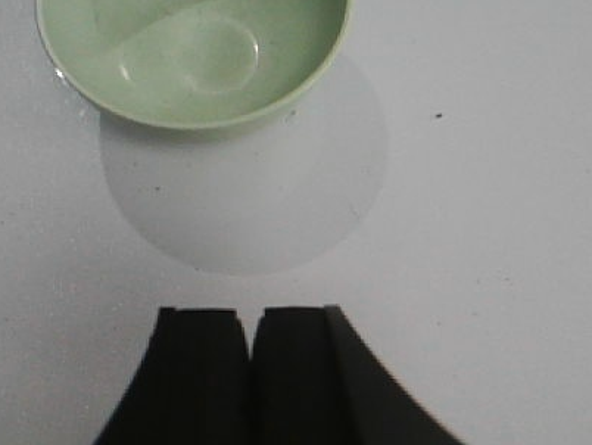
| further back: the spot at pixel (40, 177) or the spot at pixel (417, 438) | the spot at pixel (40, 177) |
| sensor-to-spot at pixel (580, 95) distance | 14.4 inches |
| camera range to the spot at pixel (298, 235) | 13.1 inches |
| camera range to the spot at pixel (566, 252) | 13.3 inches |
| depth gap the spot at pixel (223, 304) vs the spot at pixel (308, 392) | 8.8 inches |
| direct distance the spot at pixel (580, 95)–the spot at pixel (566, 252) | 3.3 inches |
